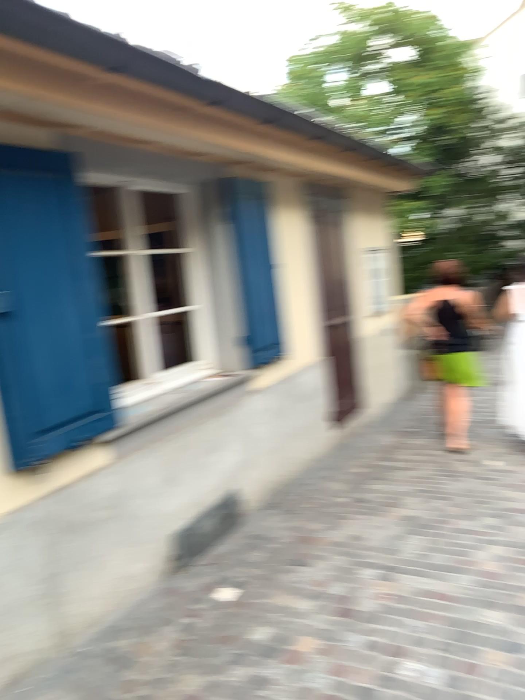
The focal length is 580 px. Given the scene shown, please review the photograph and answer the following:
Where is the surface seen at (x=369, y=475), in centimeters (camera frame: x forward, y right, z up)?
(455, 82, -100)

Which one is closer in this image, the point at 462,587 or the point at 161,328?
the point at 462,587

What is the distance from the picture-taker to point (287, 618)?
2652 mm

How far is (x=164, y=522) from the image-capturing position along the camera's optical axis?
312cm

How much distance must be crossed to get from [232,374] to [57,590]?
5.89 feet

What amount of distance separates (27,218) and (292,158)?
7.63 feet

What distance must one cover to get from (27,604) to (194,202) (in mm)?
2492

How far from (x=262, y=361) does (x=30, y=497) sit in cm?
211

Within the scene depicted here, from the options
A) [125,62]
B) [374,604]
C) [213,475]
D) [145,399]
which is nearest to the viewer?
[125,62]

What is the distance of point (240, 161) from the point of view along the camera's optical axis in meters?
3.90

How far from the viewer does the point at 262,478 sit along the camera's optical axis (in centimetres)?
416

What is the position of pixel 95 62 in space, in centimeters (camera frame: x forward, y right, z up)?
(215, -62, 105)

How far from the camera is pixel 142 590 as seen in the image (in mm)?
2908

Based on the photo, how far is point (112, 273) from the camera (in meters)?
3.30

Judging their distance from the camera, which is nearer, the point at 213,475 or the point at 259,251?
the point at 213,475

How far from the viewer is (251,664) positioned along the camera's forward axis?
7.70 ft

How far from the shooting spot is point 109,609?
271cm

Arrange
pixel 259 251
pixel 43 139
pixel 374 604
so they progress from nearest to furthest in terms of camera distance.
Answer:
pixel 43 139, pixel 374 604, pixel 259 251

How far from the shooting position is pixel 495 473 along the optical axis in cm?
443

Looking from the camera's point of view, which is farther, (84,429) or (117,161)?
(117,161)

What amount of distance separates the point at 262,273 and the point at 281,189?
0.94 m

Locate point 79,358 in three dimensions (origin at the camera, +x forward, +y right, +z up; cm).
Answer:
(257, -81, -5)

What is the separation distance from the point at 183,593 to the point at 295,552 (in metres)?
0.70
